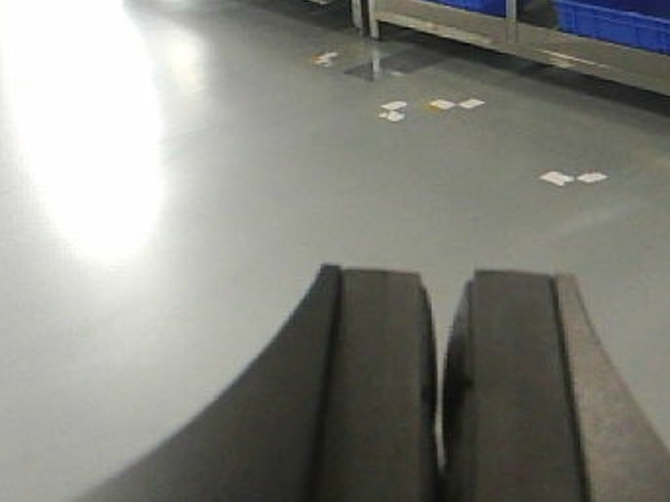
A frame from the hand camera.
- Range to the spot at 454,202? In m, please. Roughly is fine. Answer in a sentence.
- Seen from the camera, the spot at 454,202 lies at a depth of 2.09 metres.
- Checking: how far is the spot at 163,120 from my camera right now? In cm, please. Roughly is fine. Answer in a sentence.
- Measured from the camera, the spot at 163,120 is 269 centimetres away.
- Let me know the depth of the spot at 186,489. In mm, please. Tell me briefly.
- The spot at 186,489 is at a depth of 80 millimetres.
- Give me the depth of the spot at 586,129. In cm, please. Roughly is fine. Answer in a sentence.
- The camera sees the spot at 586,129 at a depth of 235 centimetres.
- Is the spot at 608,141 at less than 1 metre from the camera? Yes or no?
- No
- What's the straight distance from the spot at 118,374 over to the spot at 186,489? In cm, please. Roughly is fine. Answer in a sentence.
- In the real scene, the spot at 118,374 and the spot at 186,489 are separated by 165 centimetres, point to point.
